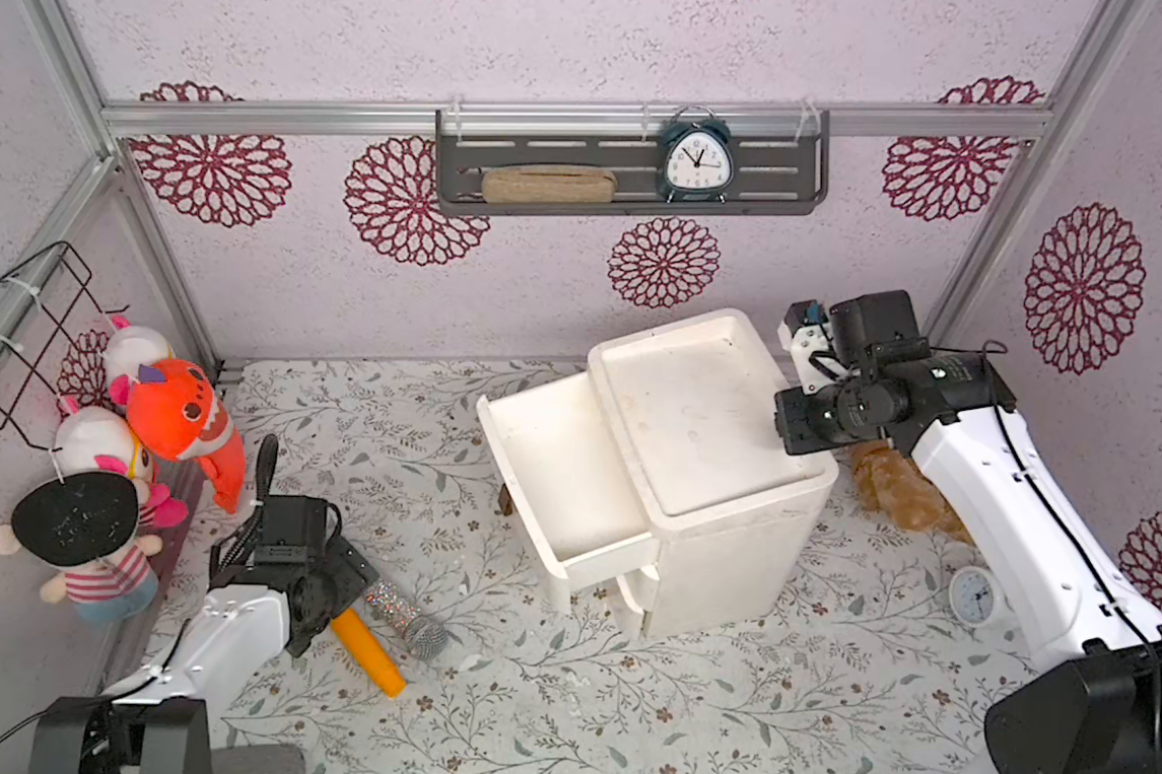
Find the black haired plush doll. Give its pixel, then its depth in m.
(82, 522), 0.777 m
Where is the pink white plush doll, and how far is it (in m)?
(101, 440), 0.874 m
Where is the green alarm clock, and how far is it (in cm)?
(697, 158), 91.5 cm
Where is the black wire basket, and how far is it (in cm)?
(17, 374), 77.3 cm
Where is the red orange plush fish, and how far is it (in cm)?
(176, 413), 91.1 cm
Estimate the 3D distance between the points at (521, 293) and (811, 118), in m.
0.475
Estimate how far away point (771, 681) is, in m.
0.901
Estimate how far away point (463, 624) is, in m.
0.947
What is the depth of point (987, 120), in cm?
95.2
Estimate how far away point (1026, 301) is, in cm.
104.7
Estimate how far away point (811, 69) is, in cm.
92.1
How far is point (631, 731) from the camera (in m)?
0.868
